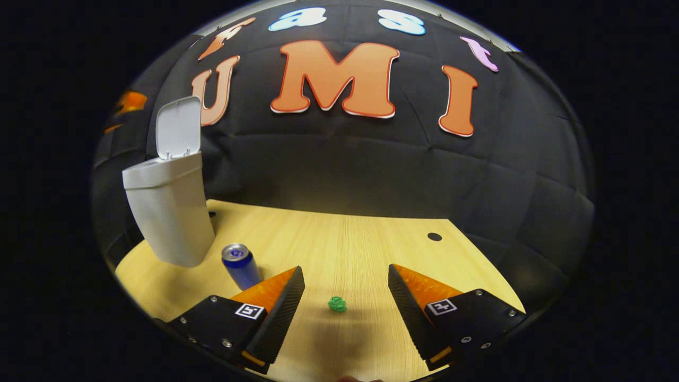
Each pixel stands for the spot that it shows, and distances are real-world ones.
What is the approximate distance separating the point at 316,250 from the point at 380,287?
19.1cm

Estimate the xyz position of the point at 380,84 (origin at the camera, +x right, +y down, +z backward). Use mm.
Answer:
(108, -339, -356)

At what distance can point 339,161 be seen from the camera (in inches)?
19.34

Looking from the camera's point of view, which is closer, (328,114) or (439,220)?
(328,114)

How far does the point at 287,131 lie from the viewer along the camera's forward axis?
450 mm

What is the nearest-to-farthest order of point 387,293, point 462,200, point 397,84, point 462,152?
point 387,293, point 397,84, point 462,152, point 462,200

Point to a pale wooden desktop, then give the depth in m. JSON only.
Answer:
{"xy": [345, 239], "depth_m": 0.464}

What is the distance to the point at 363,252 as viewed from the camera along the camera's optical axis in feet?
1.342

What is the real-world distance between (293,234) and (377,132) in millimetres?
407

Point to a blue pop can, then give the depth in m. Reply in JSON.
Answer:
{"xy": [241, 265], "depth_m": 0.211}

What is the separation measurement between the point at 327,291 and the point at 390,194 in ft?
1.262

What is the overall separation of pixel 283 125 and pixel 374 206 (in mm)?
417

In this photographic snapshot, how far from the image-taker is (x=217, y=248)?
1.169 ft

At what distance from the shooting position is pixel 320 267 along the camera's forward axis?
353 millimetres

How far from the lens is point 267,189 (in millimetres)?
564

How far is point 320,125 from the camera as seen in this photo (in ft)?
1.431

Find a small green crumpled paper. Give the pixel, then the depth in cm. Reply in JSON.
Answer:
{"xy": [336, 304], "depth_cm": 24.6}

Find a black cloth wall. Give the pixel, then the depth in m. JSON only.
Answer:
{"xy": [371, 159], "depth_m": 0.480}

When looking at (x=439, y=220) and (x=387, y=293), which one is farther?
(x=439, y=220)

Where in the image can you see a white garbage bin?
(170,212)

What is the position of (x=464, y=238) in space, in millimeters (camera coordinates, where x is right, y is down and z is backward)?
(430, 168, -451)

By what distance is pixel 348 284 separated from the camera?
307 millimetres
